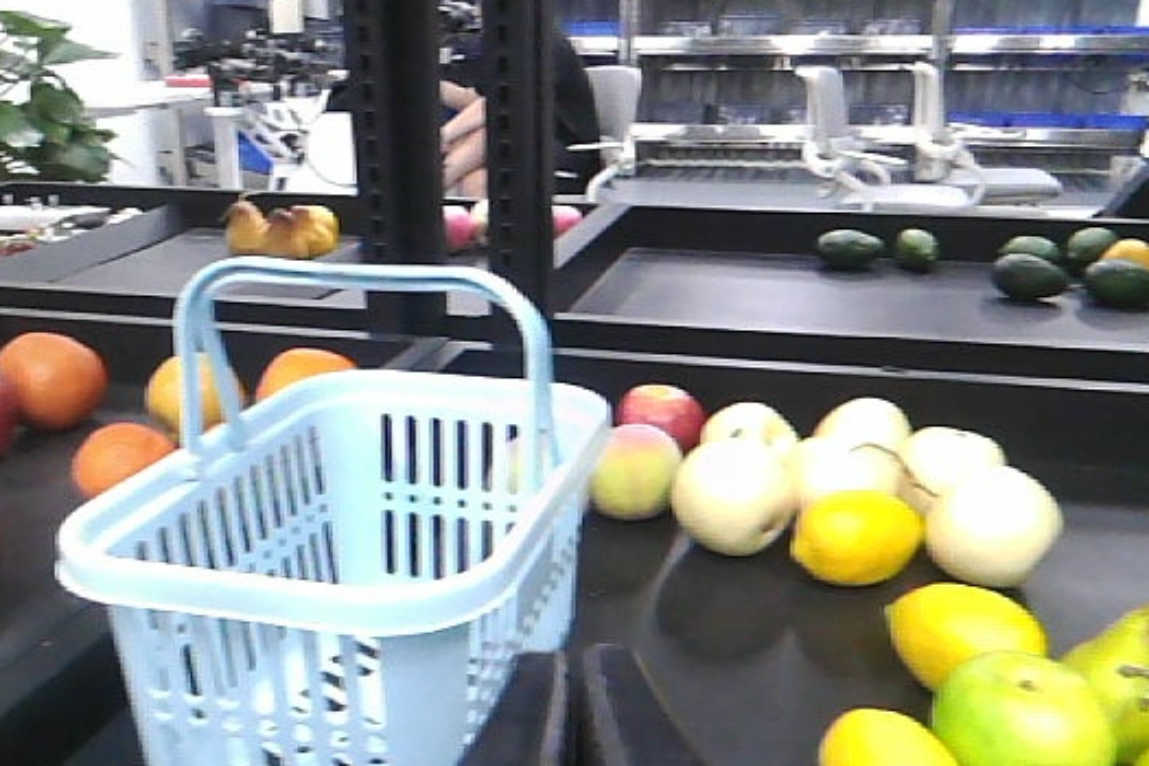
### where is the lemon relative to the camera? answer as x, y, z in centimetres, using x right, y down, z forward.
(19.1, 4.9, 71.1)

